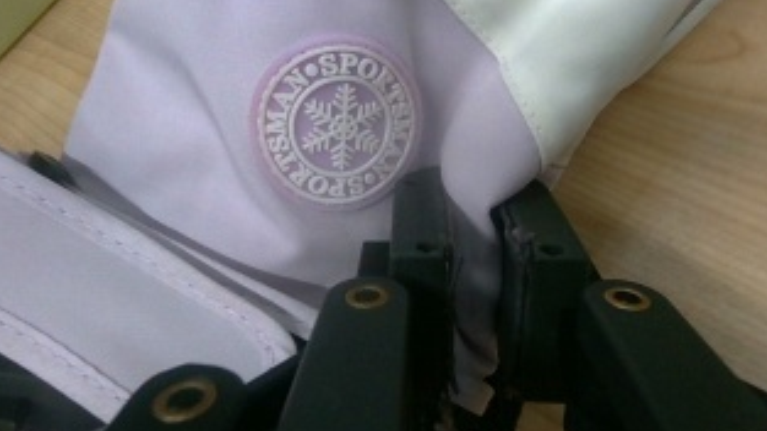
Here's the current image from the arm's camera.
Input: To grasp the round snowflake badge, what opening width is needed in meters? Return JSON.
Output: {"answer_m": 0.027}
